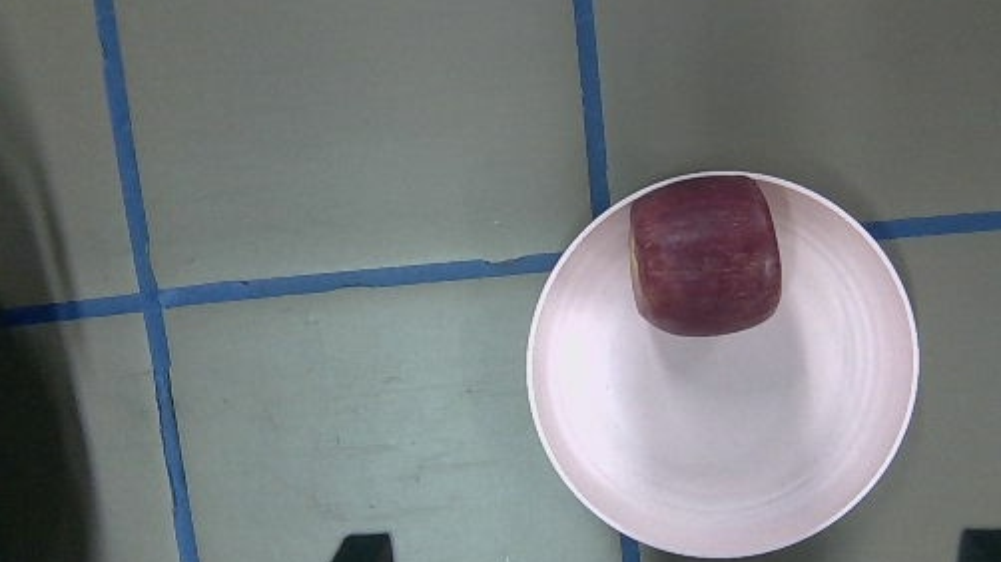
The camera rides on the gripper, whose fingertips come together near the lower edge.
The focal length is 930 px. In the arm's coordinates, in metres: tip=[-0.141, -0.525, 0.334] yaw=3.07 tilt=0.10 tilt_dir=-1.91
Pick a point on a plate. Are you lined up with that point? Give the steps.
Plate: pixel (732, 453)
Spot straight below the gripper: (626, 334)
Error right in the image ≈ 0.057 m
Error up in the image ≈ -0.065 m
Image right, in the arm's axes = (cos(yaw), sin(yaw)) = (cos(3.07), sin(3.07)) = (-0.997, 0.072)
Image up, in the arm's axes = (-sin(yaw), cos(yaw)) = (-0.072, -0.997)
Move = error right × image right + error up × image up = 0.057 × (-0.997, 0.072) + (-0.065) × (-0.072, -0.997) = (-0.052, 0.069) m
Target = tip + move = (-0.141, -0.525) + (-0.052, 0.069) = (-0.193, -0.456) m
Length of the move = √((-0.052)² + 0.069²) = 0.086 m
Lined up (within 0.02 m)? 0.086 ≥ 0.02, so no
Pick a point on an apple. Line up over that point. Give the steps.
Apple: pixel (702, 258)
Spot straight below the gripper: (626, 334)
Error right in the image ≈ 0.032 m
Error up in the image ≈ 0.042 m
Image right, in the arm's axes = (cos(yaw), sin(yaw)) = (cos(3.07), sin(3.07)) = (-0.997, 0.072)
Image up, in the arm's axes = (-sin(yaw), cos(yaw)) = (-0.072, -0.997)
Move = error right × image right + error up × image up = 0.032 × (-0.997, 0.072) + 0.042 × (-0.072, -0.997) = (-0.035, -0.040) m
Target = tip + move = (-0.141, -0.525) + (-0.035, -0.040) = (-0.176, -0.565) m
Length of the move = √((-0.035)² + (-0.040)²) = 0.053 m
Lined up before moving (within 0.02 m)? 0.053 ≥ 0.02, so no
